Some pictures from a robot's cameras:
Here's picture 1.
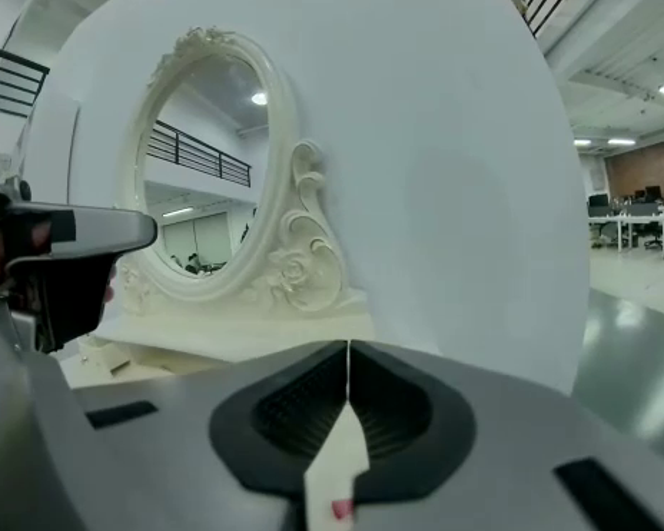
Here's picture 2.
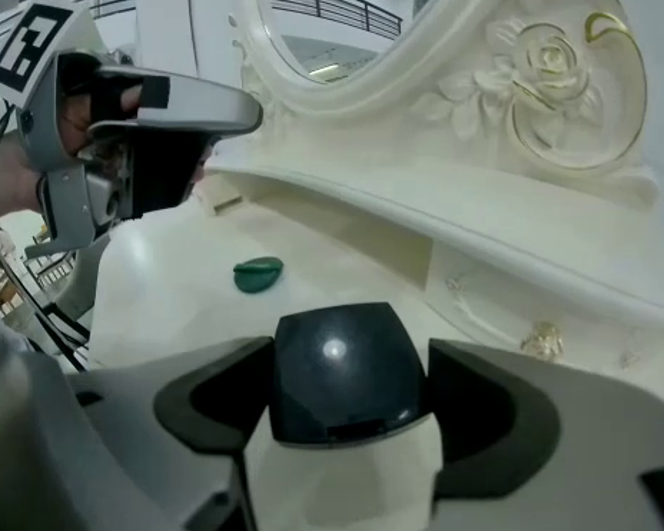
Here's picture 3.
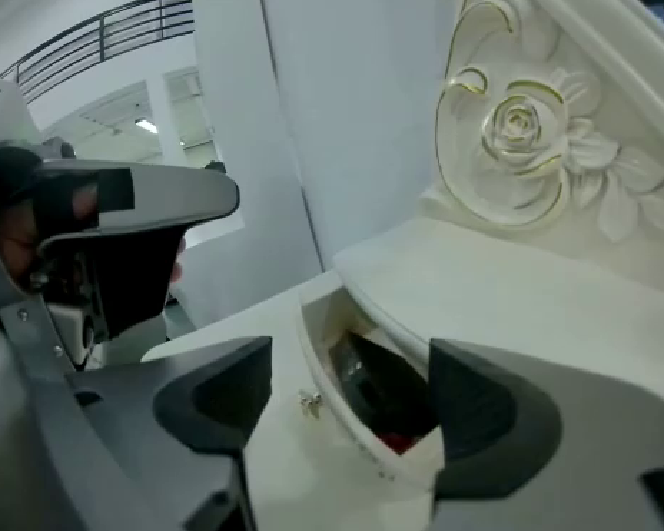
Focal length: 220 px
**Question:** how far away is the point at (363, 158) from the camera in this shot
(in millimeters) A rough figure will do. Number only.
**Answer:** 368

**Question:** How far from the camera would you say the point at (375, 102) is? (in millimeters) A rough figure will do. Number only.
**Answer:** 273

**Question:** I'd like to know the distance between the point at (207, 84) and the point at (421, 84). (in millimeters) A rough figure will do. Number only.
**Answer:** 676

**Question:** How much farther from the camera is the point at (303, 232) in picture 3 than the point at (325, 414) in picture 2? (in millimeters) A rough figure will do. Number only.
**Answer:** 731

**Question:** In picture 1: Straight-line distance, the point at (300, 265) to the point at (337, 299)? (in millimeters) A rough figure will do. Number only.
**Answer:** 86

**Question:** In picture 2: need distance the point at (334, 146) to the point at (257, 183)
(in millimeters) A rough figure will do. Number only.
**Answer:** 184

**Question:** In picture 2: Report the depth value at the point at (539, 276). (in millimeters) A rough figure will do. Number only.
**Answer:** 67

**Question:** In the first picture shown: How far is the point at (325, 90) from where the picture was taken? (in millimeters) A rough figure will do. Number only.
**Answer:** 330

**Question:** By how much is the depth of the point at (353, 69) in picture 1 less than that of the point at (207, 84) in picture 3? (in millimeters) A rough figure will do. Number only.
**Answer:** 172

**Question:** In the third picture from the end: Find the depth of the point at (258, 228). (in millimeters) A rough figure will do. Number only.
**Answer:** 375

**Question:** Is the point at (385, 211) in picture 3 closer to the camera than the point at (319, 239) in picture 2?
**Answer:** nope

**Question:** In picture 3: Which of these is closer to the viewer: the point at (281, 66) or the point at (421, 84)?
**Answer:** point at (421, 84)

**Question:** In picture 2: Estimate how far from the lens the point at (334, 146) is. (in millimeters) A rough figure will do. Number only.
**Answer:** 295

